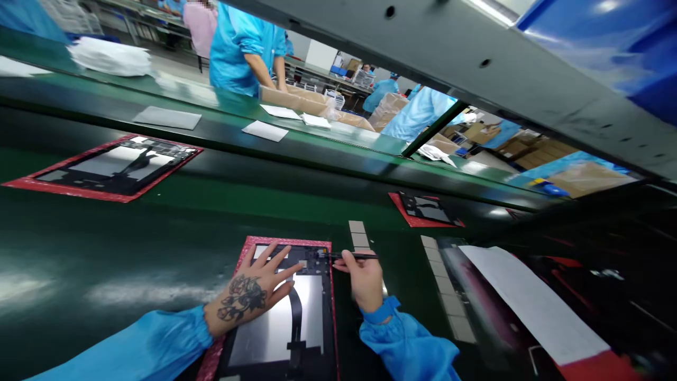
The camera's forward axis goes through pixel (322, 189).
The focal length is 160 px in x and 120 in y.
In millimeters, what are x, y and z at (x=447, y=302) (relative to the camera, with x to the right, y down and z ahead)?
(303, 364, 397)

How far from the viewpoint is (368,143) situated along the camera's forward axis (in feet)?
4.829

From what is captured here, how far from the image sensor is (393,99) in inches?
120.48

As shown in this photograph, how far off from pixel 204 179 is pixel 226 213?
14.8 cm

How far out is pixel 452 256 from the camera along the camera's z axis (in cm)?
52.2

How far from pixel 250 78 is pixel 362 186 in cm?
133.9

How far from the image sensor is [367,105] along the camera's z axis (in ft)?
13.740

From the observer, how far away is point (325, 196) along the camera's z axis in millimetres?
534

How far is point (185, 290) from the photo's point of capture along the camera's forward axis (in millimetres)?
270

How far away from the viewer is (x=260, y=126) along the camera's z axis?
2.474ft

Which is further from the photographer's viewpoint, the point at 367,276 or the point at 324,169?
the point at 324,169

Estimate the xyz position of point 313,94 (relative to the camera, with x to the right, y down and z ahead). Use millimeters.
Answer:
(-80, -1073, 1399)

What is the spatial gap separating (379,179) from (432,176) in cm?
81.8

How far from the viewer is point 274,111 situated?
3.210 feet

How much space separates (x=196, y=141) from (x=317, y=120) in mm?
707

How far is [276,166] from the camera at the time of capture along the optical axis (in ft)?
1.860

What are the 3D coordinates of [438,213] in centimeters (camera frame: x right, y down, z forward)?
(49.1, 13.6, 69.7)

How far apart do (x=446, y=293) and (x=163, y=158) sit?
904 mm

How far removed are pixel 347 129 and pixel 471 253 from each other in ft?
3.746
